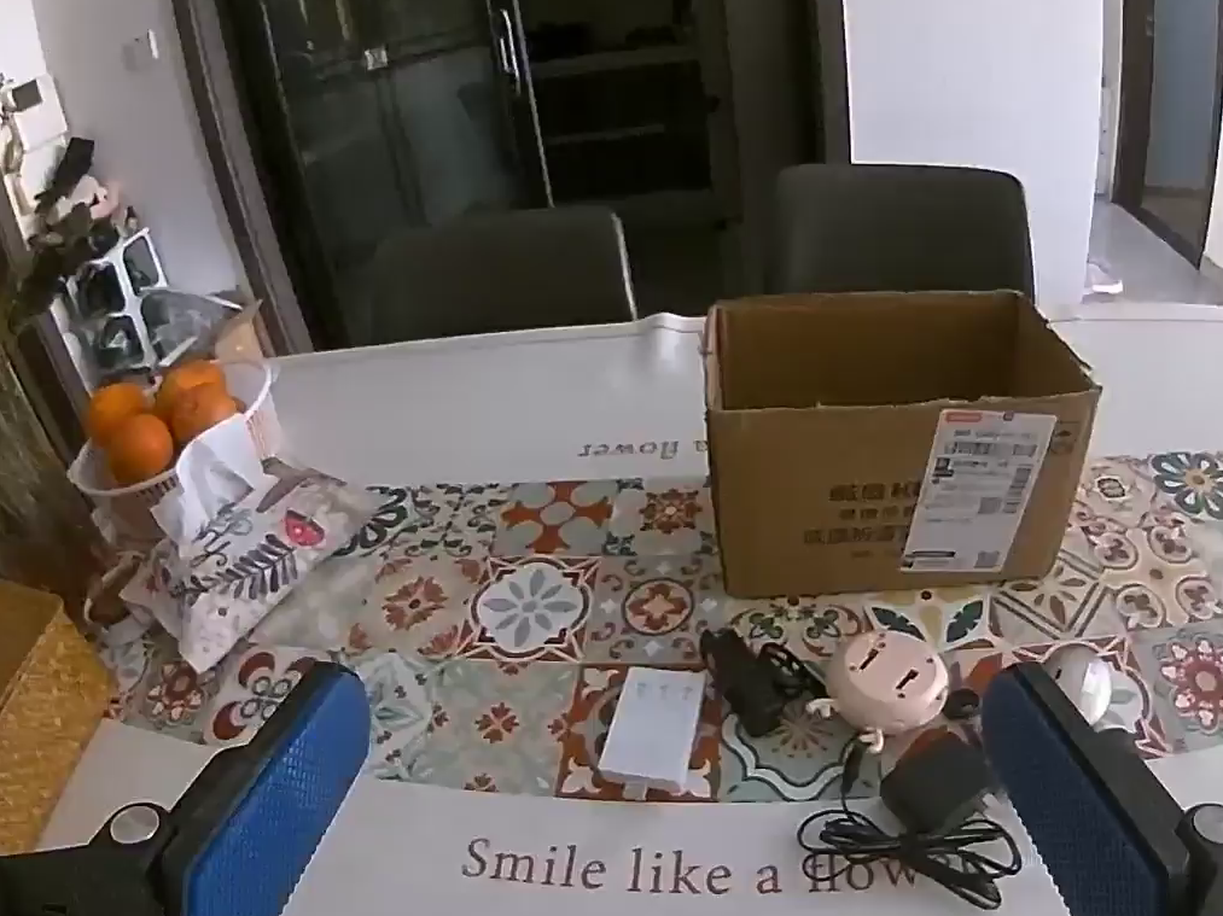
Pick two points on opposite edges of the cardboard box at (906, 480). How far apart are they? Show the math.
True size ≈ 20.4 cm
Opposite edges: (897, 293), (912, 586)
Size in pixels = √((912 - 897)² + (586 - 293)²) = 293 px
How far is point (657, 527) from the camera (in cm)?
57.5
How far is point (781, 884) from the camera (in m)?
0.34
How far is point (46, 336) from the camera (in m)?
1.53
